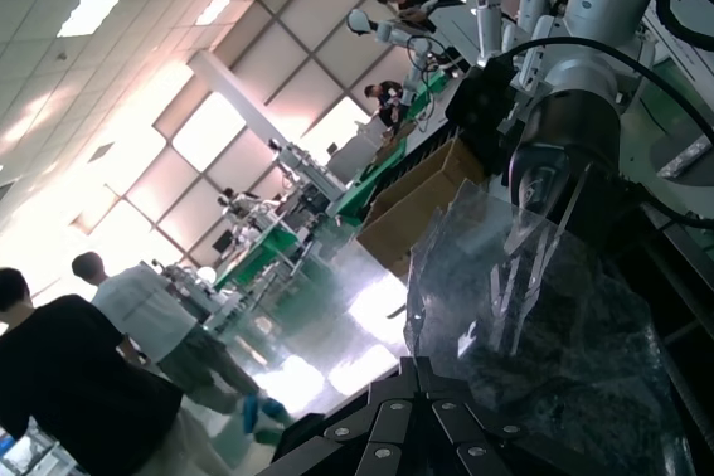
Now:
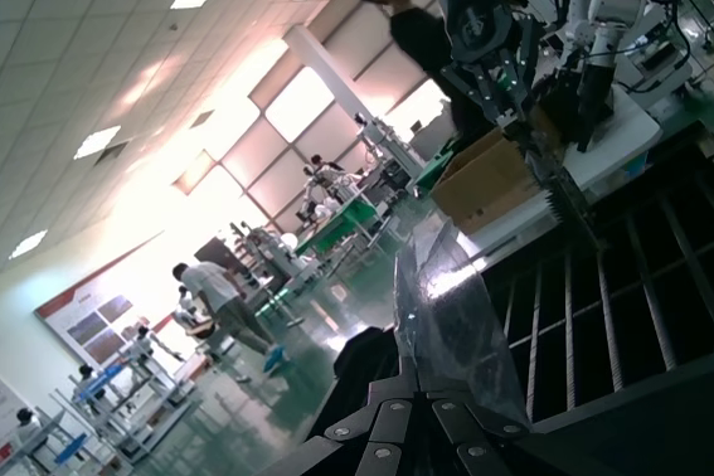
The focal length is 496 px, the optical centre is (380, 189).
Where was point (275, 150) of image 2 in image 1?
[185, 180]
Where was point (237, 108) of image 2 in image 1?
[140, 139]
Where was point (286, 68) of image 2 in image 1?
[192, 94]
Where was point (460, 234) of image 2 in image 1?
[390, 273]
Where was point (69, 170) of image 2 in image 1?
out of view
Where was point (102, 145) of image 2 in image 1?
out of view
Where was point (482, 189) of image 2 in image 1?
[411, 230]
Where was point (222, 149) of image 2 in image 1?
[125, 182]
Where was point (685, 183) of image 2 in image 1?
[633, 249]
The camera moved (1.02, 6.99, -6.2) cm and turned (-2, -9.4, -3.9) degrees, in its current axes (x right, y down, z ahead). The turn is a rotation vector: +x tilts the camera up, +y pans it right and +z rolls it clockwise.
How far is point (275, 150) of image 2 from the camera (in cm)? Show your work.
Match in image 1: (185, 180)
Lens distortion: small
Without the rotation = (185, 180) rotated by (2, 9.4, 3.9) degrees = (275, 154)
Disparity in y = 154 − 150 = 4 px, too small to triangulate
Depth by eye ≈ 802.6 cm
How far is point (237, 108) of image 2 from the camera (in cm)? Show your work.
Match in image 1: (140, 139)
Lens distortion: small
Without the rotation = (140, 139) rotated by (2, 9.4, 3.9) degrees = (237, 112)
Disparity in y = 112 − 108 = 4 px, too small to triangulate
Depth by eye ≈ 799.2 cm
